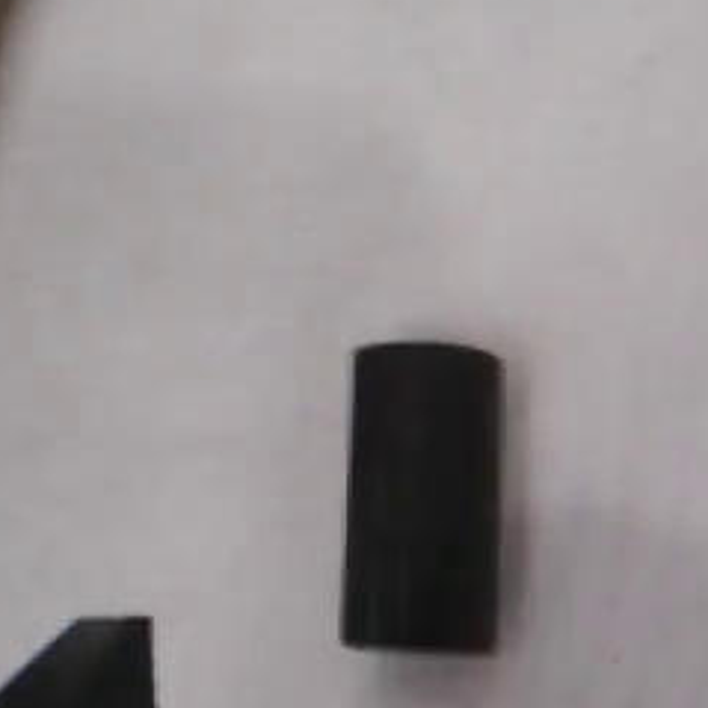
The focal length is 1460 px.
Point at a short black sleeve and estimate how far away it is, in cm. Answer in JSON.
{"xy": [428, 502], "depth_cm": 15.1}
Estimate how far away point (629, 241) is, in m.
0.164
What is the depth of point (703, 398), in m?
0.159
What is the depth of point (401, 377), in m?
0.154
